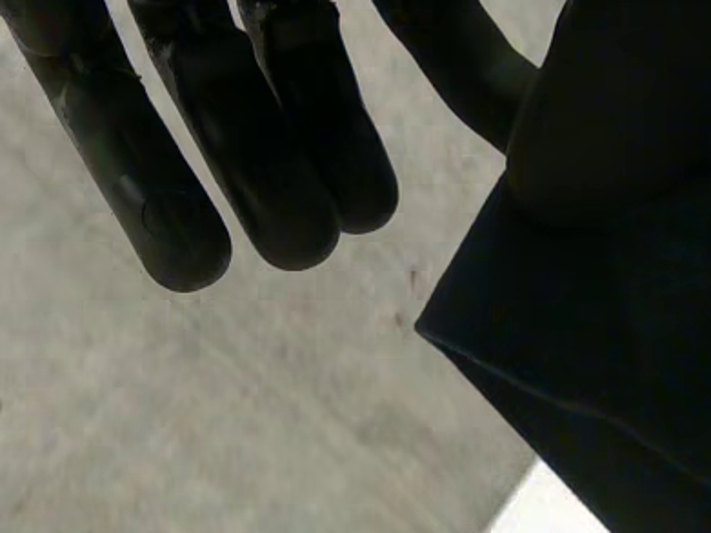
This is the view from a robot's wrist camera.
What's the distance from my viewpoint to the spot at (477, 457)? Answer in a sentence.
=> In this image, the depth of the spot at (477, 457) is roughly 543 mm.
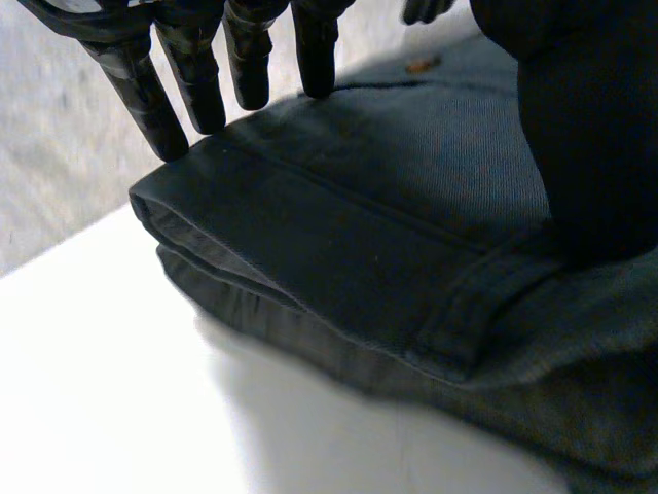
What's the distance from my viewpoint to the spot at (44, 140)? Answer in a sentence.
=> In this image, the depth of the spot at (44, 140) is roughly 504 mm.
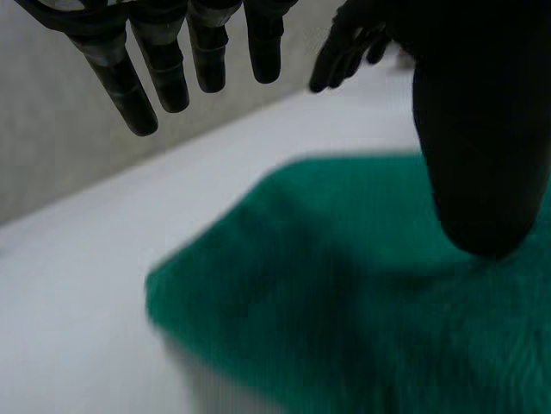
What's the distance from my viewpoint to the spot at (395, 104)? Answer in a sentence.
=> In this image, the depth of the spot at (395, 104) is roughly 471 mm.
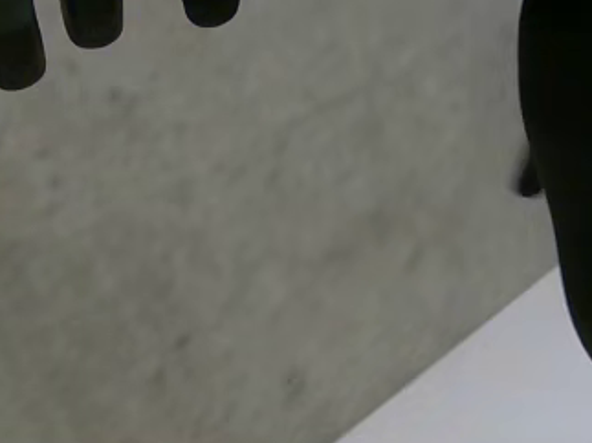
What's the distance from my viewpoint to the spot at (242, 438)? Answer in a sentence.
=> In this image, the depth of the spot at (242, 438) is roughly 667 mm.
